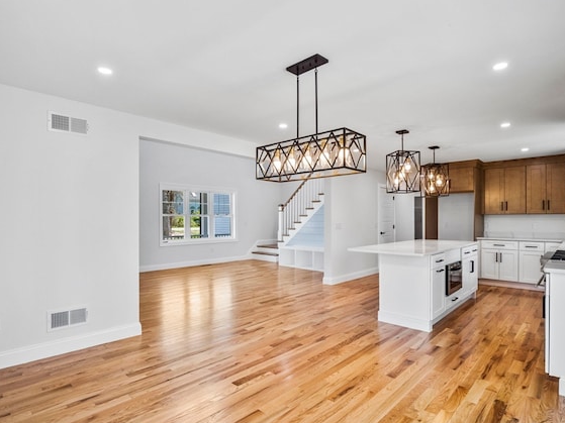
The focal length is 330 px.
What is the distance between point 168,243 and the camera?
8.60 m

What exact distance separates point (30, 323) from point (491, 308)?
18.1ft

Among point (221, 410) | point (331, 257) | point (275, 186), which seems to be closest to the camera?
point (221, 410)

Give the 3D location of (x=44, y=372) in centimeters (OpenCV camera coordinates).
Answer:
(-203, 138, 291)

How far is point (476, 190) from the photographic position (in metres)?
6.43

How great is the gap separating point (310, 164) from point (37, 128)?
8.50 ft

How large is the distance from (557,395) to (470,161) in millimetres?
5001

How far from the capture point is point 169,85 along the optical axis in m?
3.01

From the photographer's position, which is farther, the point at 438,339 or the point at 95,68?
the point at 438,339

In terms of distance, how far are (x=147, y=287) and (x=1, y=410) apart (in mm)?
4051

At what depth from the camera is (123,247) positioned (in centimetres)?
374

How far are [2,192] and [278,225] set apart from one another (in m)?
7.83

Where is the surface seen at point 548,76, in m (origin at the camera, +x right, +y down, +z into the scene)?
(2.21, -1.12, 2.71)

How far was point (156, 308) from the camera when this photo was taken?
192 inches

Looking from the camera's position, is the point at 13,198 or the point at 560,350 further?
the point at 13,198

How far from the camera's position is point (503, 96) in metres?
3.17

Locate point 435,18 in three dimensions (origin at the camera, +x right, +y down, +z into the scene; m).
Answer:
(0.90, -1.14, 1.96)

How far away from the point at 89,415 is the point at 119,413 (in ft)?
0.63

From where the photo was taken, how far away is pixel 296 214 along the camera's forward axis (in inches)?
373

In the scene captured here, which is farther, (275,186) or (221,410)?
(275,186)

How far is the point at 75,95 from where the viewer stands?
3267 millimetres

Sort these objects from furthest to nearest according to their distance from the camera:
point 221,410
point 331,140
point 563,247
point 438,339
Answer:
1. point 563,247
2. point 438,339
3. point 331,140
4. point 221,410

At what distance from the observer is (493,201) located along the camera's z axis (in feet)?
21.6
